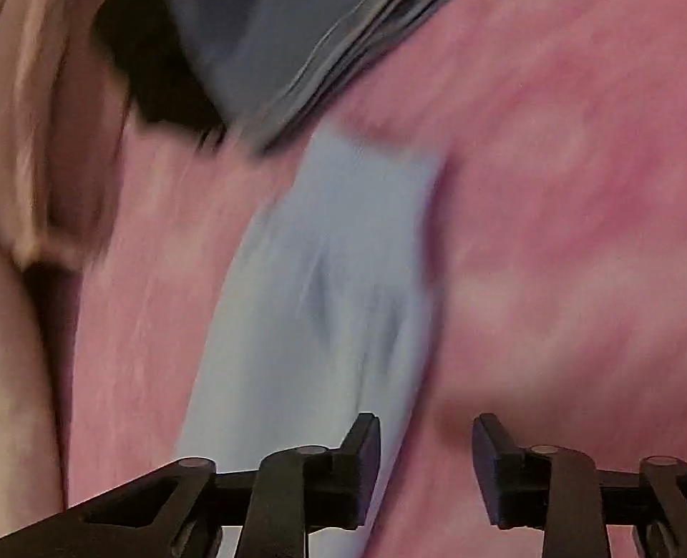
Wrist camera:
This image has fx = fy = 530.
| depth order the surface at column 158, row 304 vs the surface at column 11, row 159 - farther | the surface at column 11, row 159 |
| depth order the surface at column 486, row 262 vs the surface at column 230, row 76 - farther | the surface at column 230, row 76 |
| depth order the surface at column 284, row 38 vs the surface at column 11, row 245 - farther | the surface at column 11, row 245 |
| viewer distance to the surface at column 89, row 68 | 57.3 centimetres |
